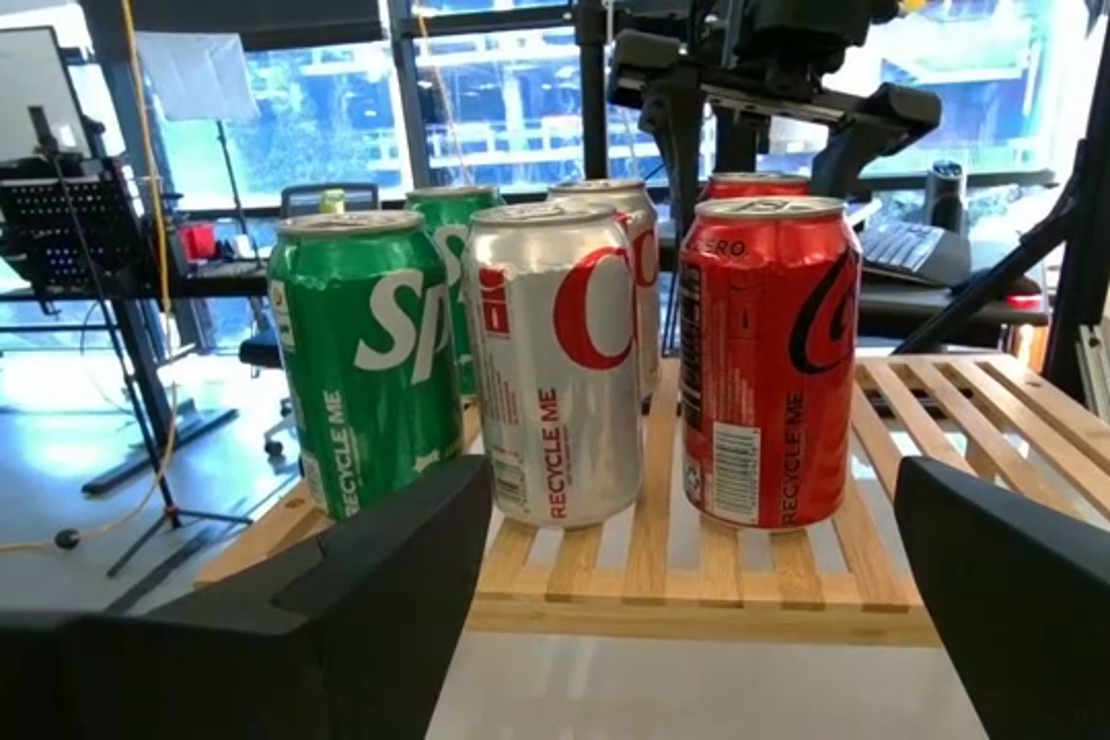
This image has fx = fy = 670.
### Suppose the red can at (x=769, y=257) were placed in the silver can at (x=642, y=214)'s spot. Would it appear larger in the camera image than it does now?
No

### Suppose the green can at (x=358, y=274) is moved to where the silver-and-red can at (x=545, y=260) now sits. Which way does it go in the image, left or right?
Right

### To touch the green can at (x=358, y=274), would the camera have to travel farther than the silver can at (x=642, y=214) is from it?
No

### To push the green can at (x=358, y=274) closer to the silver-and-red can at (x=545, y=260), which way in the camera image should the gripper shove it, right or left?
Right

